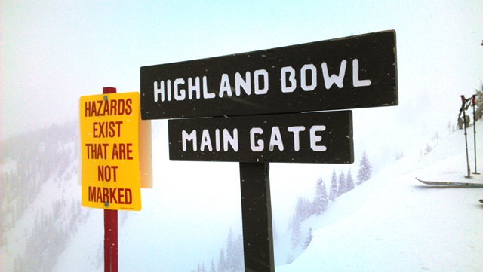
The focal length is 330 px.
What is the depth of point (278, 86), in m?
0.996
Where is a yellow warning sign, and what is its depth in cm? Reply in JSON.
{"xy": [110, 151], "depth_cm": 142.4}
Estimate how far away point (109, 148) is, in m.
1.427
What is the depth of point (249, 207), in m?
1.082
